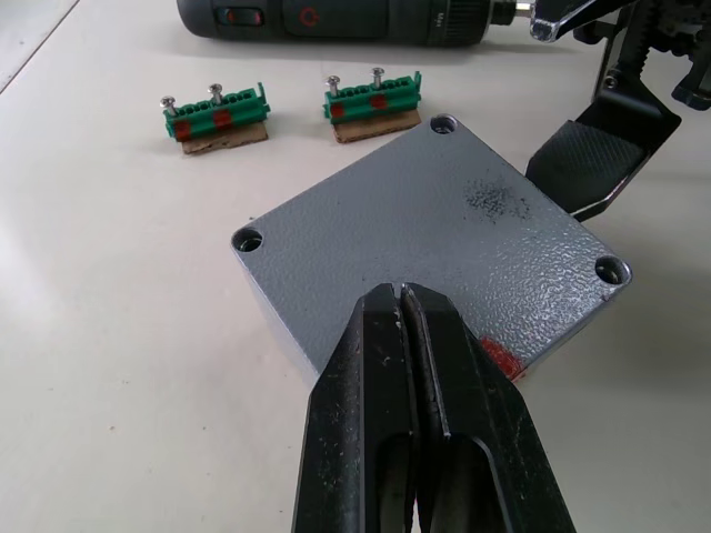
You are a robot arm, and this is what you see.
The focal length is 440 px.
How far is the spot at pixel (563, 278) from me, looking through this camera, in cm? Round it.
11
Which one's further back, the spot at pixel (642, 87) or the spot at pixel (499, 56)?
spot at pixel (499, 56)
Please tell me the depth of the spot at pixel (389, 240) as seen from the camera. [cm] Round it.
12
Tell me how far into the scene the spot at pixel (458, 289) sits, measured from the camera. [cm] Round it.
11
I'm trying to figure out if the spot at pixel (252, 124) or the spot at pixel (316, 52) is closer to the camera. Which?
spot at pixel (252, 124)
